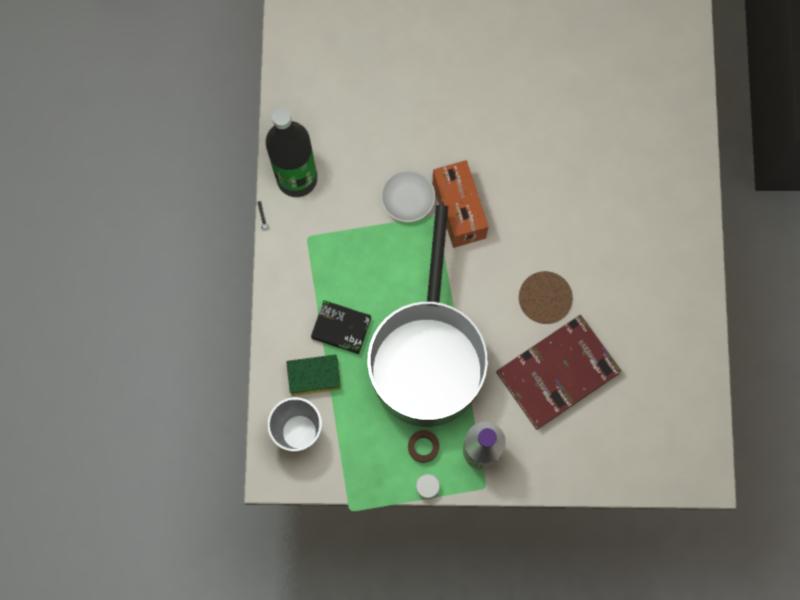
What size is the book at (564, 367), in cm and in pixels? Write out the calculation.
True size ≈ 18.0 cm
Opposite edges: (516, 400), (600, 343)
Size in the image = sqrt((600 - 516)^2 + (400 - 343)^2) = 102 px
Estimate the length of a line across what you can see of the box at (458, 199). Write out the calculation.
True size ≈ 14.1 cm
Opposite edges: (448, 165), (472, 242)
Size in the image = sqrt((472 - 448)^2 + (242 - 165)^2) = 81 px
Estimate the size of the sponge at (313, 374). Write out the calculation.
True size ≈ 8.7 cm
Opposite edges: (288, 378), (338, 372)
Size in the image = sqrt((338 - 288)^2 + (378 - 372)^2) = 50 px
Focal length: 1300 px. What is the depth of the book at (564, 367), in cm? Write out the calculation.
Depth = focal length * true size / size in the image = 1300 * 18.0 / 102 = 229.4 cm
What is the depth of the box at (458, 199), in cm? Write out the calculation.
Depth = focal length * true size / size in the image = 1300 * 14.1 / 81 = 226.3 cm
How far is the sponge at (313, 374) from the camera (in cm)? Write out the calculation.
Depth = focal length * true size / size in the image = 1300 * 8.7 / 50 = 226.2 cm
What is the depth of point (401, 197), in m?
2.356
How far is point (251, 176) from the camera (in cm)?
307.7
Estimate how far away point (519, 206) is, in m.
2.356
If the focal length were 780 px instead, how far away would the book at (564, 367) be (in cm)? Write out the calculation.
Depth = focal length * true size / size in the image = 780 * 18.0 / 102 = 137.6 cm
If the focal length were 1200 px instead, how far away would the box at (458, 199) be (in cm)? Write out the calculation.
Depth = focal length * true size / size in the image = 1200 * 14.1 / 81 = 208.9 cm
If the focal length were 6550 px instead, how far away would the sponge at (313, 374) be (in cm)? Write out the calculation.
Depth = focal length * true size / size in the image = 6550 * 8.7 / 50 = 1139.7 cm
